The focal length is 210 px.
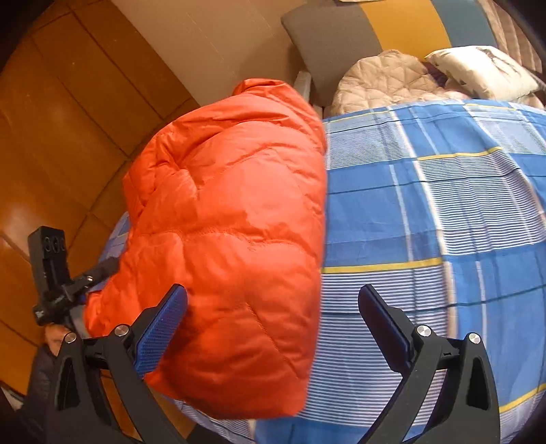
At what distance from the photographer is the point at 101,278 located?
0.529 ft

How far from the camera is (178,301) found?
0.09 metres

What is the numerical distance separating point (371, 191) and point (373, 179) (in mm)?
22

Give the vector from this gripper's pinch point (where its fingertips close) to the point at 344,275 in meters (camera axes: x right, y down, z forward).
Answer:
(0.066, 0.008, 0.062)

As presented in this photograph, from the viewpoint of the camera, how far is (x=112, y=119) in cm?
78.6

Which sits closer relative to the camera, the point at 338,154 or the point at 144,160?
the point at 144,160

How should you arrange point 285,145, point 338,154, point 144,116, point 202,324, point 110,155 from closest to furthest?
point 202,324, point 285,145, point 338,154, point 110,155, point 144,116

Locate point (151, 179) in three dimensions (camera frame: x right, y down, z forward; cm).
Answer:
(-13.4, -5.4, 19.8)

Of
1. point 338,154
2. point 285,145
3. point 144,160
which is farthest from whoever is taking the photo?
point 338,154

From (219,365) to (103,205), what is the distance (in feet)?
3.55

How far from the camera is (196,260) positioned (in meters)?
0.12

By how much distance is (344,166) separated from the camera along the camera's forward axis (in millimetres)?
275

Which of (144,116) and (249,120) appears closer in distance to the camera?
(249,120)

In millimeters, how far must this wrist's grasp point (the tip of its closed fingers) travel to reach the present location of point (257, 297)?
27

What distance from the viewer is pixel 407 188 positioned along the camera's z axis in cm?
20.5

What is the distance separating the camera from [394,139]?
0.848 feet

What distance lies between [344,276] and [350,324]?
0.156 feet

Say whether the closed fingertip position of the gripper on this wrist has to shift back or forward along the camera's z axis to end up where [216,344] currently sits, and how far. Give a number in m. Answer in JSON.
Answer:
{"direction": "back", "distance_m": 0.032}

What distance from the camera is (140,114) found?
0.93 metres

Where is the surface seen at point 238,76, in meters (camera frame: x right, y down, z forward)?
(-0.231, -1.002, 1.109)

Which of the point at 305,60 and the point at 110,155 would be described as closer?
the point at 305,60

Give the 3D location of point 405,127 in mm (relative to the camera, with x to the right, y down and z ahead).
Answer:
(212, -162, 261)

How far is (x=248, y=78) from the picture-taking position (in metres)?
1.11

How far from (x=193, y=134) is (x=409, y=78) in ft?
2.58

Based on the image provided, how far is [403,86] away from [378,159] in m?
0.58

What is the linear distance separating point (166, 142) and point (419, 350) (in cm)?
26.3

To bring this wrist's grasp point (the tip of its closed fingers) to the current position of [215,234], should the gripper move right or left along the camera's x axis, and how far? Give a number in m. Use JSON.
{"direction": "left", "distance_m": 0.035}
